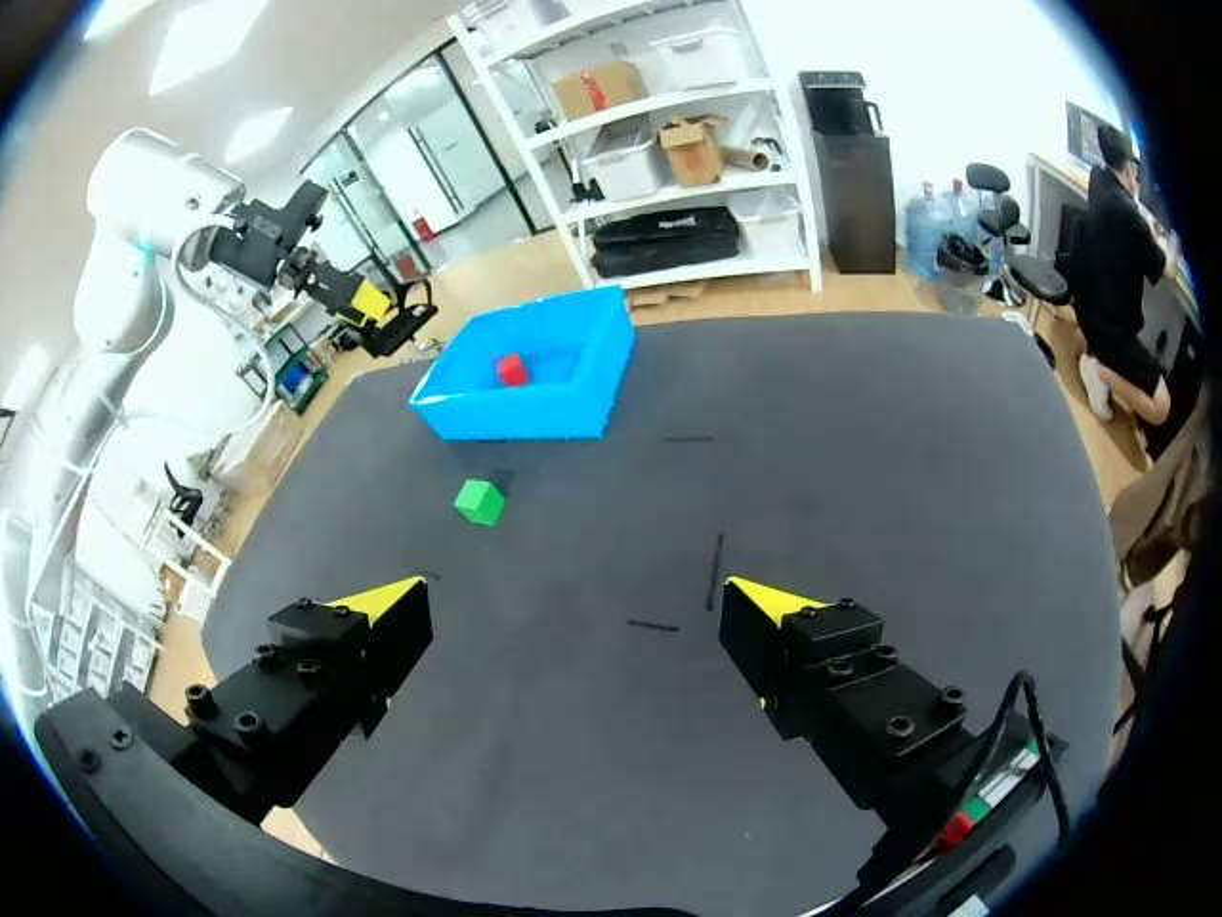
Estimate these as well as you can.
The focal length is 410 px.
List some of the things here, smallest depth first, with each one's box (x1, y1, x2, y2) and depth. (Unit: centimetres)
- green cube: [454, 480, 506, 527], 35.2 cm
- red cube: [496, 353, 531, 388], 47.0 cm
- blue plastic bin: [409, 287, 636, 439], 49.8 cm
- cardboard box: [659, 117, 724, 187], 118.2 cm
- white metal shelf: [561, 166, 794, 225], 125.3 cm
- clear plastic storage box: [582, 117, 668, 201], 130.8 cm
- clear plastic storage box: [729, 189, 804, 258], 136.3 cm
- white metal shelf: [598, 252, 811, 288], 155.6 cm
- black bag: [592, 206, 739, 277], 169.8 cm

